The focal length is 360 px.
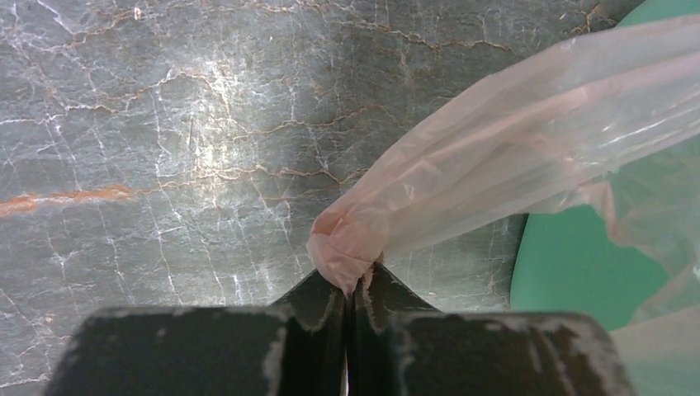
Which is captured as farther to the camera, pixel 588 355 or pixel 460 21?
pixel 460 21

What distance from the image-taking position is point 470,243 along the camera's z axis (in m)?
0.167

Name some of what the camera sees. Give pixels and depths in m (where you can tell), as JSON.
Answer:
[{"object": "bin", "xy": [578, 264]}, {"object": "bag", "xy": [495, 157], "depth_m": 0.144}]

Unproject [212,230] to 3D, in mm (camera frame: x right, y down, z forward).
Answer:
(-59, 13, 146)

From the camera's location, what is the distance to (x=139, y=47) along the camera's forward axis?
0.120 meters

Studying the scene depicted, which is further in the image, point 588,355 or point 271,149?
point 271,149

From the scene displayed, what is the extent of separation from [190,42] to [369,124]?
0.069 metres

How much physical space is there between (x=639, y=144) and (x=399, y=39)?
10.7 cm

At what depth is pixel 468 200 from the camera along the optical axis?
15.0cm

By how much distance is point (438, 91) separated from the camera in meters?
0.140

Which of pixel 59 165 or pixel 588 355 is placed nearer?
pixel 588 355

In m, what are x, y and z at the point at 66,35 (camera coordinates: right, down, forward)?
(-0.095, -0.054, 0.116)

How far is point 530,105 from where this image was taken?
0.141m

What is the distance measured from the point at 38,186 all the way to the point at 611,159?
224 mm

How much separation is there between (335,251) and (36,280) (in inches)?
4.90

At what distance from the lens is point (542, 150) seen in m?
0.145

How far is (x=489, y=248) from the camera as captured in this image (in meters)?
0.169

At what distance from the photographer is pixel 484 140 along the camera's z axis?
5.57 inches
